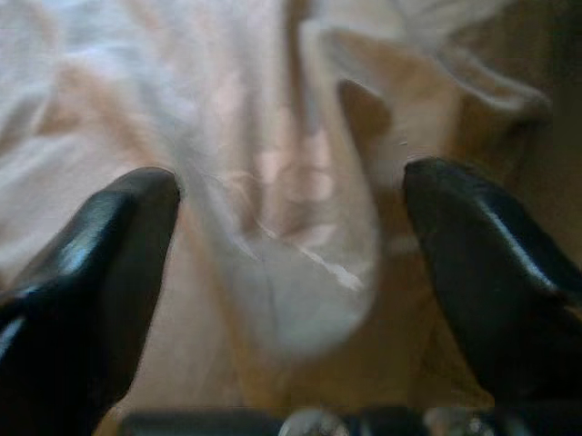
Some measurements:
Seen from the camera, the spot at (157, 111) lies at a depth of 0.16 m.
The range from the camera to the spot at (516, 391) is 0.06 m.
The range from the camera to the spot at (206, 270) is 0.11 m.
